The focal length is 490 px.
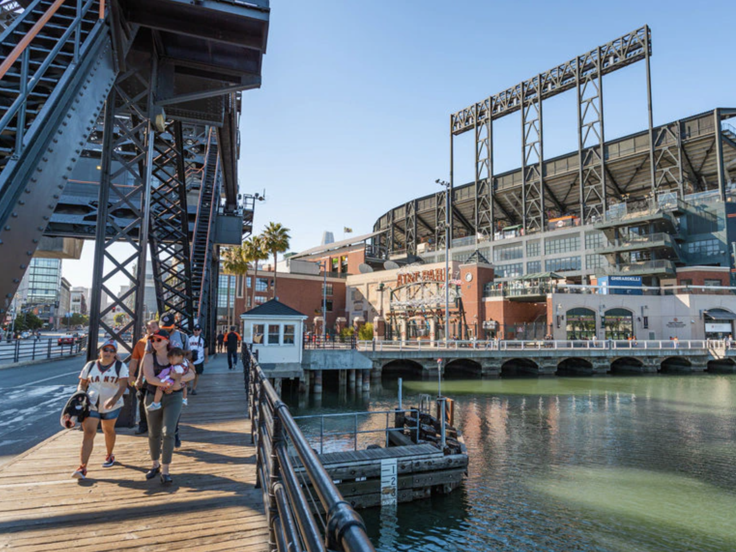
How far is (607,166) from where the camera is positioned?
6543 centimetres

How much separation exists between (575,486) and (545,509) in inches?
83.0

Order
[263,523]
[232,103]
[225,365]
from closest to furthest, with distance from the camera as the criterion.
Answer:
[263,523], [232,103], [225,365]

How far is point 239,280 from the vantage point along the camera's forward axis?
6912cm

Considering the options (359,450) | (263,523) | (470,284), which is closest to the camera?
(263,523)

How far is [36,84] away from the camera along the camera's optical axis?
4932 millimetres

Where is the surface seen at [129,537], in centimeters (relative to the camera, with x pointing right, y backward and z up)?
(-220, -474, -243)

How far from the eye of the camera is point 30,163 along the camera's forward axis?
4333 mm

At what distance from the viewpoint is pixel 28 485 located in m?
6.20

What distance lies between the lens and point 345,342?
133 feet

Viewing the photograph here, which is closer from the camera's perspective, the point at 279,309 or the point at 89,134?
the point at 89,134

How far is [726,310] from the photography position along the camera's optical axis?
5073 cm

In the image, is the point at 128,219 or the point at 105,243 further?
the point at 128,219

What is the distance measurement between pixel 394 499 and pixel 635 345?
40972 millimetres

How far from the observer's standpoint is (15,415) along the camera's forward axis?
16.3m

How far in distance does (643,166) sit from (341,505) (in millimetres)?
74790

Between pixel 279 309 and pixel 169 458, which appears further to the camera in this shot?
pixel 279 309

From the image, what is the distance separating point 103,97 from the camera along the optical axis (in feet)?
19.7

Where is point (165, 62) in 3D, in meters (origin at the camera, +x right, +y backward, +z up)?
(-3.72, -9.38, 3.96)

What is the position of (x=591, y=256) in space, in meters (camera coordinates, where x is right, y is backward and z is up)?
(29.25, -61.70, 2.53)

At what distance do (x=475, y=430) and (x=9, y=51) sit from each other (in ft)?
67.0

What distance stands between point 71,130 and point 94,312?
471 centimetres

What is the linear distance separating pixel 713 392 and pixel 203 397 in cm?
3340
